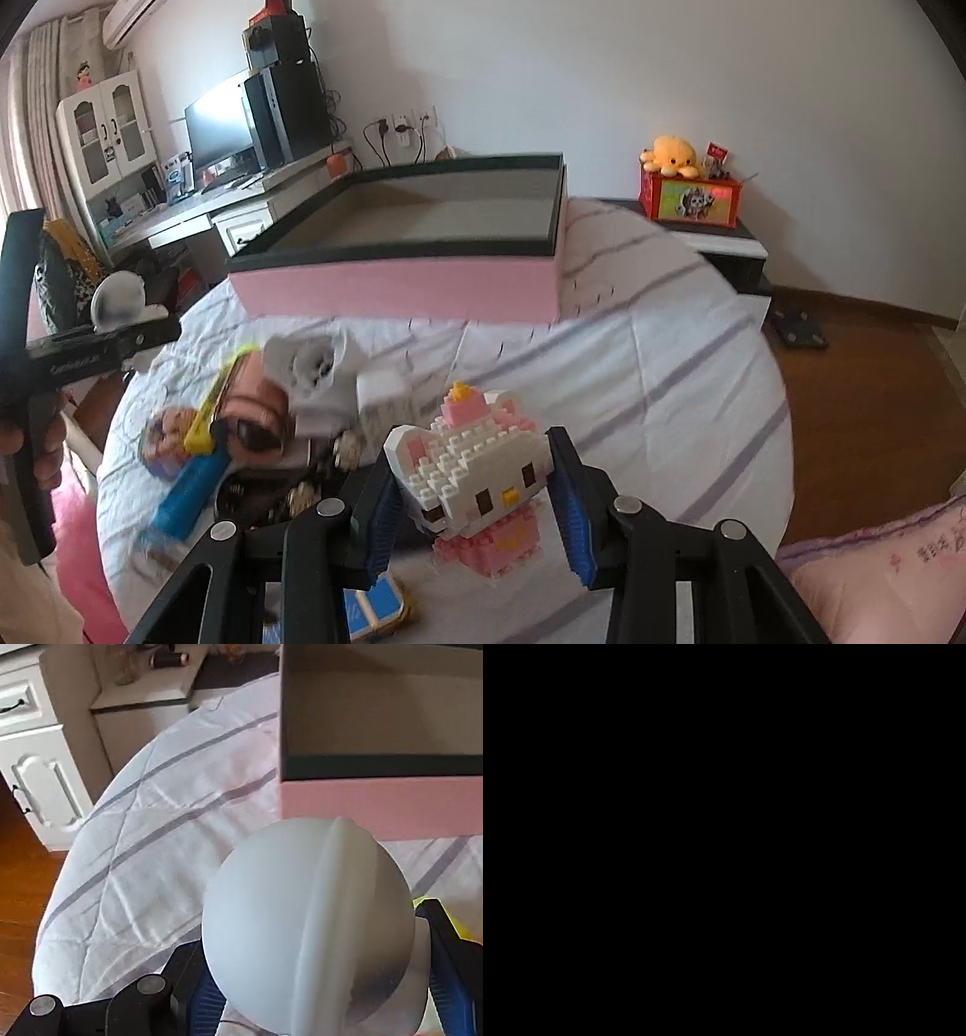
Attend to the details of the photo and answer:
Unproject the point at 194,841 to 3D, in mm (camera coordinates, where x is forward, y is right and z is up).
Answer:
(228, -28, -1)

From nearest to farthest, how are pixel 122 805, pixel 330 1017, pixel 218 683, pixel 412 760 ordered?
pixel 330 1017 → pixel 412 760 → pixel 122 805 → pixel 218 683

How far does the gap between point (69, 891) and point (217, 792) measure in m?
0.116

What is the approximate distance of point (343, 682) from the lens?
344mm

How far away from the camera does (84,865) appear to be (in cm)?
22.7

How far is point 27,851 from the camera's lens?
1283 millimetres

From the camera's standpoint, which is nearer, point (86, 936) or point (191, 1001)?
point (191, 1001)

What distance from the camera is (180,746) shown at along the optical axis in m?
0.299

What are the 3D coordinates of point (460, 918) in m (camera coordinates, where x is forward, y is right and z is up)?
(0.172, 0.109, -0.042)

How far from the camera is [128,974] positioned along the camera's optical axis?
0.572 feet

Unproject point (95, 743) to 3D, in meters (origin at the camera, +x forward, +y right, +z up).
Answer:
(1.074, -0.445, 0.273)

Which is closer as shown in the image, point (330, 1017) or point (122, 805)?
point (330, 1017)

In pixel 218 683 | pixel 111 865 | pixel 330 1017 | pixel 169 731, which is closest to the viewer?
pixel 330 1017

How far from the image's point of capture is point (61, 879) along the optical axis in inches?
8.87

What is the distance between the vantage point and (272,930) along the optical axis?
0.230 ft

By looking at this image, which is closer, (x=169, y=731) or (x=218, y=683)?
(x=169, y=731)

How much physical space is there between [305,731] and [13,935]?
3.827 ft

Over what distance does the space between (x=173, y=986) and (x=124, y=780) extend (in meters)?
0.225

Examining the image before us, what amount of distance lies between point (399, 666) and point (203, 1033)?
0.389 metres

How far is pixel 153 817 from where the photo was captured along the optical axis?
0.246 metres

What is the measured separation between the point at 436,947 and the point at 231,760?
21.7 cm

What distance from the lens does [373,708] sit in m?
0.307
